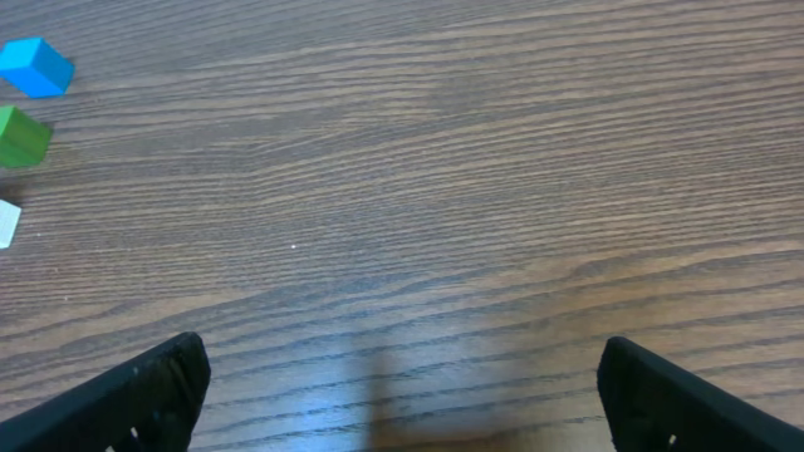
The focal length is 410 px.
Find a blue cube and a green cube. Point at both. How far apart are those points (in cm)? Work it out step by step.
Blue cube: pixel (34, 68), depth ~ 27.3 cm
Green cube: pixel (23, 133), depth ~ 25.3 cm
Difference across the image ~ 4.9 cm
Depth difference = 27.3 - 25.3 = 2.0 cm
Straight-line distance = sqrt(difference across the image**2 + depth difference**2) = sqrt(4.9**2 + 2.0**2) = 5.3 cm
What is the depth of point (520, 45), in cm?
25.0
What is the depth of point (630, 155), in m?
0.210
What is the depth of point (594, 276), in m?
0.187
